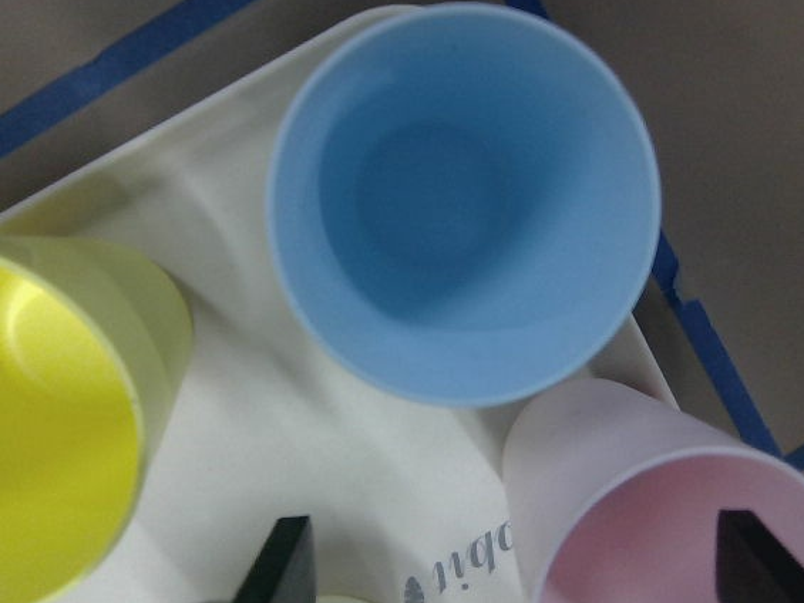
Estimate the straight-line distance from the gripper tips to the light blue cup near 466,199. (Unit: cm)
Answer: Estimated at 9.5 centimetres.
Gripper-to-IKEA cup near 100,317 alignment offset, please. (Unit: cm)
Answer: Shift 8.0 centimetres left and 5.6 centimetres up.
